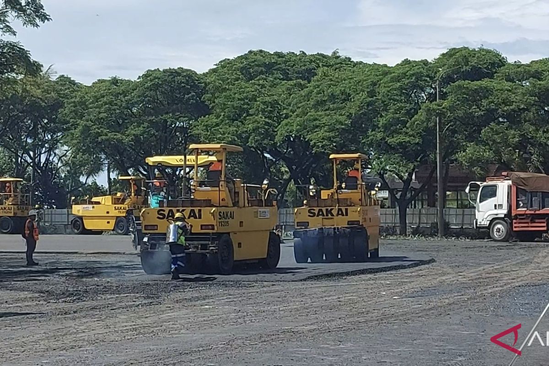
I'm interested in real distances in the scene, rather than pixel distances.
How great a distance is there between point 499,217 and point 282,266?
18.5m

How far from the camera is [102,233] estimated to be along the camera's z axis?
4722 cm

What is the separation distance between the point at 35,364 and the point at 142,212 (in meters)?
11.6

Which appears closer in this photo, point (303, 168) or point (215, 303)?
point (215, 303)

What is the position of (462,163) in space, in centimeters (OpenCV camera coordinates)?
(838, -86, 4053)

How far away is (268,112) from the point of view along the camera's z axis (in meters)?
46.7

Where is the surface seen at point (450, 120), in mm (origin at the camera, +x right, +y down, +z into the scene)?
(7789, -2765, 40344)

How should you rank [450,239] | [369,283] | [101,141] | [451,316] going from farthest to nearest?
[101,141] → [450,239] → [369,283] → [451,316]

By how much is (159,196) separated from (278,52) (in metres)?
35.6

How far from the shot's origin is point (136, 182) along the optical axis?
45281 millimetres

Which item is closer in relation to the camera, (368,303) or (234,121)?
(368,303)

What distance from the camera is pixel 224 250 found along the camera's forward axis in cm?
2083

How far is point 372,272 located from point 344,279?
6.46 ft

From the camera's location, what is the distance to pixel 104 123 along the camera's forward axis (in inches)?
2021

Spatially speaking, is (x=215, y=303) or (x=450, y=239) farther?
(x=450, y=239)

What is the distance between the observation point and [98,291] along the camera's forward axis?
57.7ft

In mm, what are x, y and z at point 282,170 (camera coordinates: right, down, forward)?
(458, -720, 52156)

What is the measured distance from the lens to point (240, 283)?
18.8 metres

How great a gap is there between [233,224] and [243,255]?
98cm

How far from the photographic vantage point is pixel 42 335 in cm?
1180

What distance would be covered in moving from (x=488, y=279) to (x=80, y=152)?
1401 inches

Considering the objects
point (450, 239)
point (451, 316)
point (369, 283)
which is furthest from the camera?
point (450, 239)

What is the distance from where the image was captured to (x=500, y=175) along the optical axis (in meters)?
42.3
